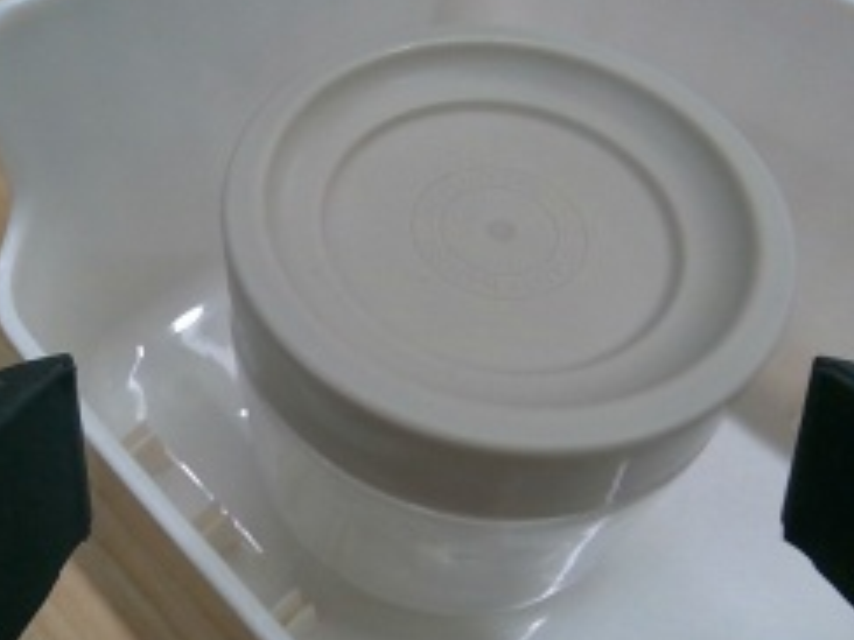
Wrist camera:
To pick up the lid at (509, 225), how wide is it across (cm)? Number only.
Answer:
7.4
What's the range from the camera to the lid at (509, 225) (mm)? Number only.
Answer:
110
